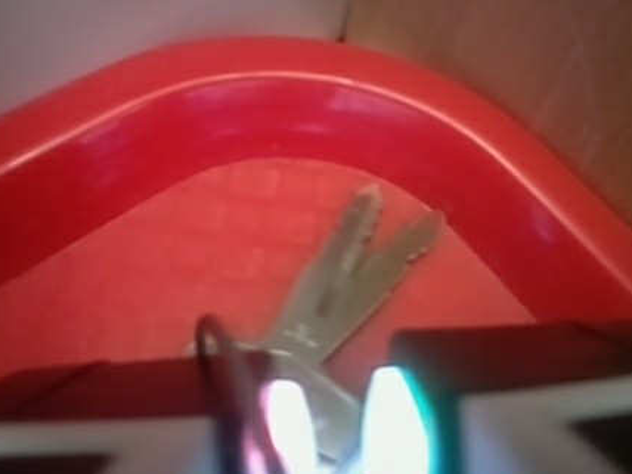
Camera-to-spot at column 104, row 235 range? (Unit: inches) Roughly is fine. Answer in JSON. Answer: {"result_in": 3}
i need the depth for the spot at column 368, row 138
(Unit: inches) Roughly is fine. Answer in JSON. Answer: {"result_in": 4}
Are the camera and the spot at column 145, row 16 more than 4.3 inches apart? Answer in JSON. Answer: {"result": false}
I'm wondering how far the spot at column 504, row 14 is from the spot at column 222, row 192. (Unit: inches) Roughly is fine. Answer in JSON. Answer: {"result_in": 2}
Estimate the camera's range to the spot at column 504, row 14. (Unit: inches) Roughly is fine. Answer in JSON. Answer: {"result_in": 3}
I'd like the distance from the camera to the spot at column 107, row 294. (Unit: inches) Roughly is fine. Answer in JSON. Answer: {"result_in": 3}
